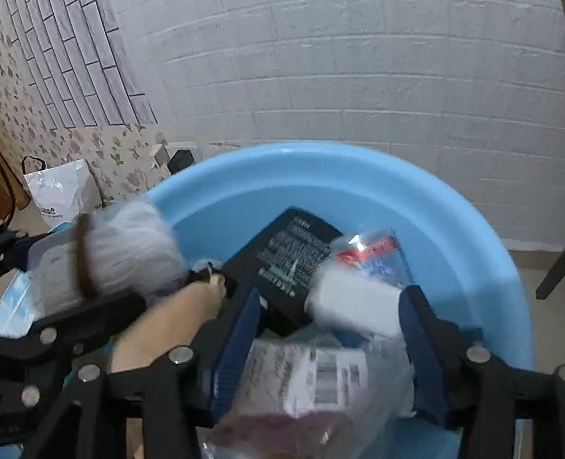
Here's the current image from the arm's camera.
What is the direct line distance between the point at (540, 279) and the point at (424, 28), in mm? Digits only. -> 739
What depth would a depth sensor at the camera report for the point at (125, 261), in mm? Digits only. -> 131
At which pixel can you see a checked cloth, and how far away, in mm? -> not found
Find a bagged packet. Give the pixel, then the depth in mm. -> (312, 385), 100 mm
